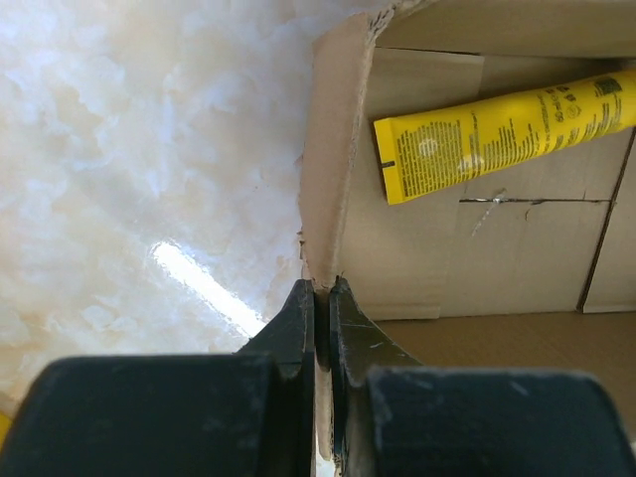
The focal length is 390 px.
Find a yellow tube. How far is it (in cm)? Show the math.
Pixel: (438, 149)
Opposite edges: (503, 95), (517, 163)
Size in pixels = √((517 - 503)² + (163 - 95)²) = 69 px
Real size ≈ 3.5 cm
Distance = focal length × real size / size in pixels = 390 × 3.5 / 69 = 19.8 cm
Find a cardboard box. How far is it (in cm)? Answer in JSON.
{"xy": [533, 238], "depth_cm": 24.1}
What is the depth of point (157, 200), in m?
0.21
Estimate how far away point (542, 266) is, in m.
0.25
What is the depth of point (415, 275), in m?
0.24
